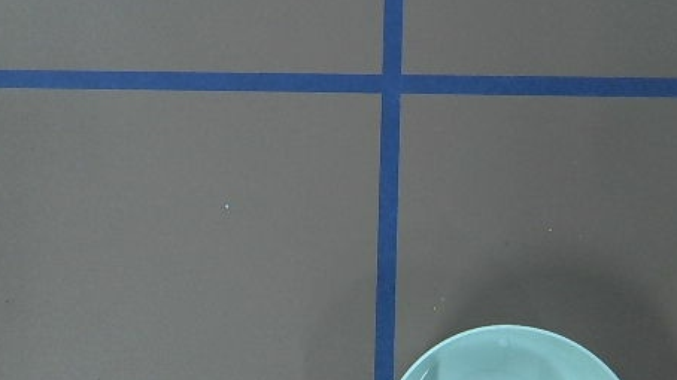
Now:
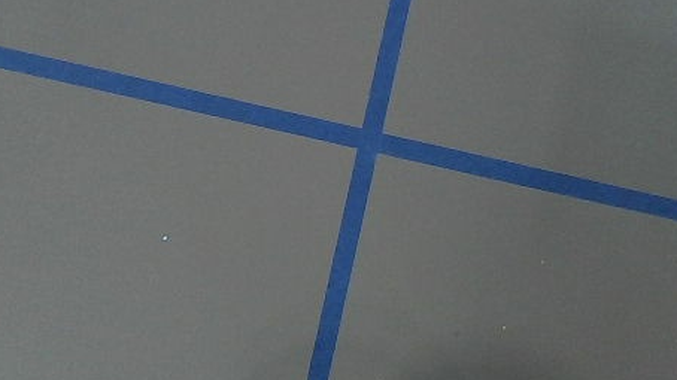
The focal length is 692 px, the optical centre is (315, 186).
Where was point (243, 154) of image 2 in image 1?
[280, 119]
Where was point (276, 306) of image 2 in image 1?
[336, 248]
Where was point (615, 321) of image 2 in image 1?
[658, 204]
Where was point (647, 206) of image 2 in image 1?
[669, 90]
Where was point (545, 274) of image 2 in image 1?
[580, 174]
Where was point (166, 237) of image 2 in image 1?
[228, 205]
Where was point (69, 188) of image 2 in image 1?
[138, 179]
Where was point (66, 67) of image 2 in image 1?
[115, 76]
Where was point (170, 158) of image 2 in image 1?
[218, 136]
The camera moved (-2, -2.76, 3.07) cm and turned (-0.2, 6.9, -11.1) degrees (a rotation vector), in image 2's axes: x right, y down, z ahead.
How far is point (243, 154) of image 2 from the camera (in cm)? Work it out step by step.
In image 1: (280, 119)
Lens distortion: small
Without the rotation = (280, 119) rotated by (0.2, -6.9, 11.1) degrees = (210, 102)
Shift in y = 102 - 154 = -52 px
Pixels from centre = 102 - 186 = -84 px
Depth = (focal length × move down - pixels from centre × move ahead) / shift = (692 × (-2.76) - (-84) × 3.07) / (-52) = (-1909.92 - (-257.88)) / (-52) = -1652.04 / (-52) = 31.8 cm
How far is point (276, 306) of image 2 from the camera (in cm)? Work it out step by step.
In image 1: (336, 248)
Lens distortion: small
Without the rotation = (336, 248) rotated by (0.2, -6.9, 11.1) degrees = (241, 241)
Shift in y = 241 - 306 = -65 px
Pixels from centre = 241 - 186 = 55 px
Depth = (focal length × move down - pixels from centre × move ahead) / shift = (692 × (-2.76) - 55 × 3.07) / (-65) = (-1909.92 - 168.85) / (-65) = -2078.77 / (-65) = 32.0 cm
